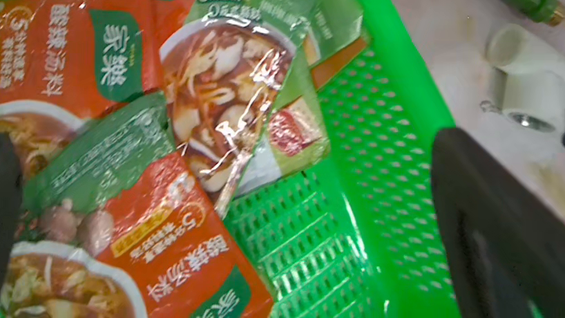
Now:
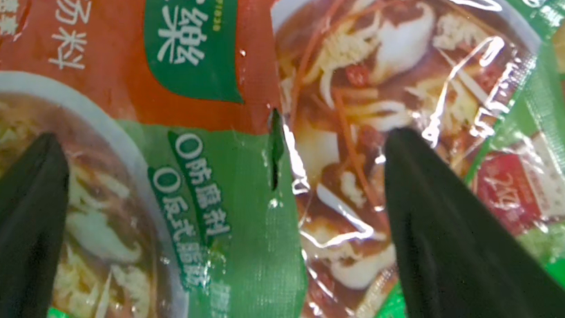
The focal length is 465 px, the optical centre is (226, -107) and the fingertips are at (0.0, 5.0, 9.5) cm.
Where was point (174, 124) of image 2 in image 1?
[110, 116]
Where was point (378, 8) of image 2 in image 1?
[215, 41]
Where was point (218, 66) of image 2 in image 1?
[133, 83]
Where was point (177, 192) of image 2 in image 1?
[113, 151]
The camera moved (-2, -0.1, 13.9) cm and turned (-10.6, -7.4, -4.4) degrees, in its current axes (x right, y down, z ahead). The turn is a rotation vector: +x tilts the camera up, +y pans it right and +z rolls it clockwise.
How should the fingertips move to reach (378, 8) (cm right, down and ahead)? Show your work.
Same point in image 1: (215, 41)
Lens distortion: small
With the camera's turn undone = (215, 41) rotated by (10.6, 7.4, 4.4) degrees = (267, -48)
Parallax in x = 267 - 378 = -111 px
Pixels from centre = 267 - 226 = 41 px
Depth = (focal length × move right - pixels from centre × move ahead) / parallax = (465 × (-2) - 41 × 13.9) / (-111) = (-930 - 569.9) / (-111) = -1499.9 / (-111) = 13.5 cm
Right of the camera ≈ 4.4 cm
Down from the camera ≈ 3.1 cm
Offset = (right, down, depth) - fingertips = (4.4, 3.1, 13.5) - (0.0, 5.0, 9.5) = (4.4, -1.9, 4.0) cm
Between the fingers? no
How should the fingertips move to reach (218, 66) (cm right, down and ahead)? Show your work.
Same point in image 1: (133, 83)
Lens distortion: small, but non-square pixels can throw off triangulation
Depth by eye ≈ 12.4 cm
Right of the camera ≈ -0.2 cm
Down from the camera ≈ 4.3 cm
Offset = (right, down, depth) - fingertips = (-0.2, 4.3, 12.4) - (0.0, 5.0, 9.5) = (-0.2, -0.7, 2.9) cm
Between the fingers? no
